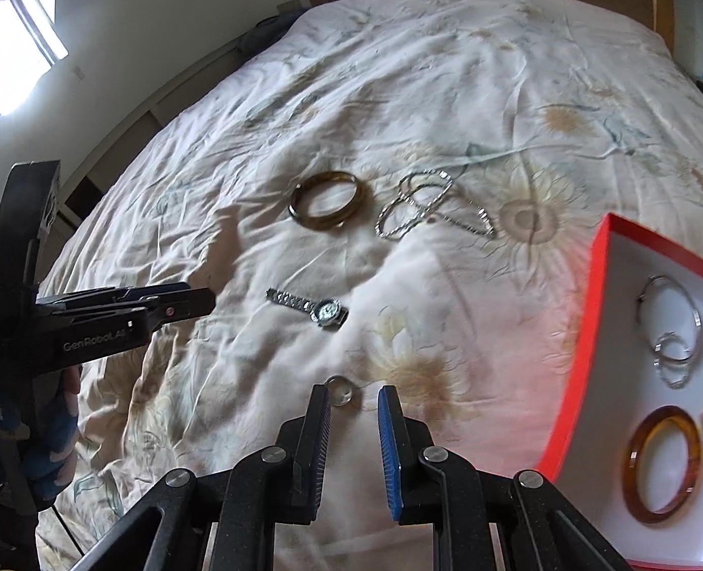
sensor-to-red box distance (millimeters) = 135
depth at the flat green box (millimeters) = Not in view.
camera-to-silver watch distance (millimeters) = 245
